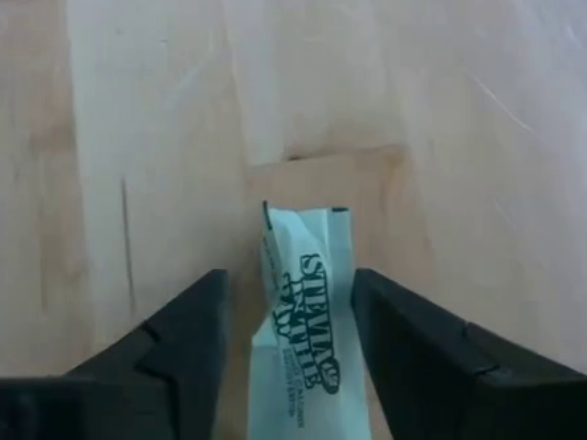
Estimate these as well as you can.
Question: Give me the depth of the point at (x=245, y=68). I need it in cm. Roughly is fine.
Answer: 12

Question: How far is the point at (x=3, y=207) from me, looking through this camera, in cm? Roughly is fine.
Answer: 11

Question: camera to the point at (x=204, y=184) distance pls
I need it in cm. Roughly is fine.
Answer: 11

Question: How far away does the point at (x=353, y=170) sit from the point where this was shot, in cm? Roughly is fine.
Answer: 11

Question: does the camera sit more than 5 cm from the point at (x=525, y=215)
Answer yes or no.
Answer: yes

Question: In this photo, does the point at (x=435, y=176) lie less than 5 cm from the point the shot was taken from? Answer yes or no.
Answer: no

